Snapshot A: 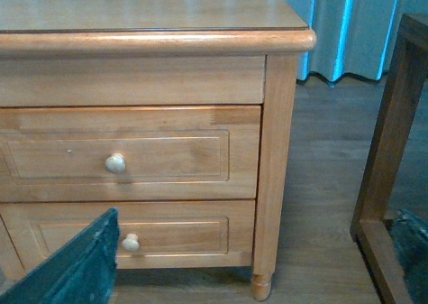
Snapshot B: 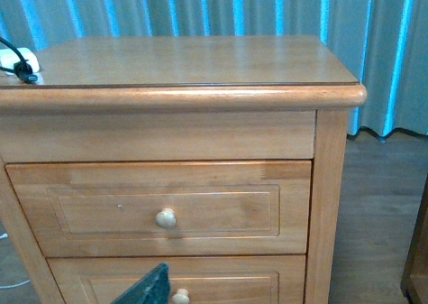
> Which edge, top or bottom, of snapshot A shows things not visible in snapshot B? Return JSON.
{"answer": "bottom"}
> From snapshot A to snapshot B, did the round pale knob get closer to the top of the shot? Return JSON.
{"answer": "no"}
